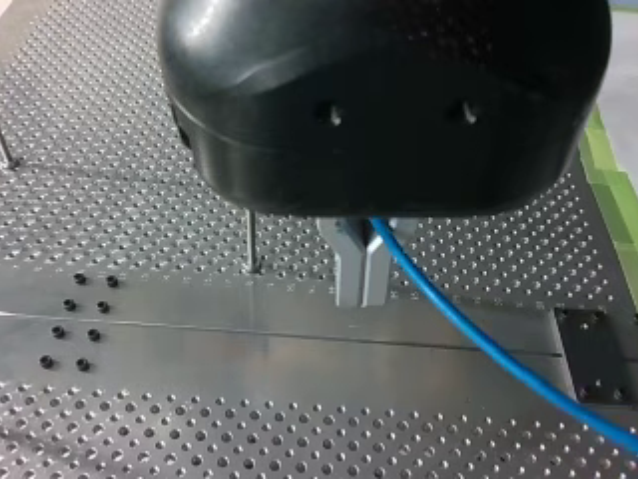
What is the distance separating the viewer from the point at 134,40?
2.828 ft

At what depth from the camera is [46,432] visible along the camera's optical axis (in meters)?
0.466

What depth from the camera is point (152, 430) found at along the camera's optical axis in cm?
47.5

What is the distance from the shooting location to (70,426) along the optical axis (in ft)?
1.553

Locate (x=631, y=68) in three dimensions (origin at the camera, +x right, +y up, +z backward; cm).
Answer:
(45.4, 24.8, -89.5)

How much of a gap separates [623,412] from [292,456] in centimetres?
28.4

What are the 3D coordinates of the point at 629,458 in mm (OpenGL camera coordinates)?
(249, -176, -485)

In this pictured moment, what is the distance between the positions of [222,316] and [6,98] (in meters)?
0.432

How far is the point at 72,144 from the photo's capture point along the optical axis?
703 mm

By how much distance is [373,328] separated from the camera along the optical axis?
554mm

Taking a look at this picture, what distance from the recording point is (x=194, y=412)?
0.486m

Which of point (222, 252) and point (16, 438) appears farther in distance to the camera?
point (222, 252)

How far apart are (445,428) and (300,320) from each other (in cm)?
15.8

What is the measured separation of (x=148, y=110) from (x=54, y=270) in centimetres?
26.3

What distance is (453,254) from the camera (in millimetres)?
620

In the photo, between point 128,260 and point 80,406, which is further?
point 128,260

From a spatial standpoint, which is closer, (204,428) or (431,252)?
(204,428)
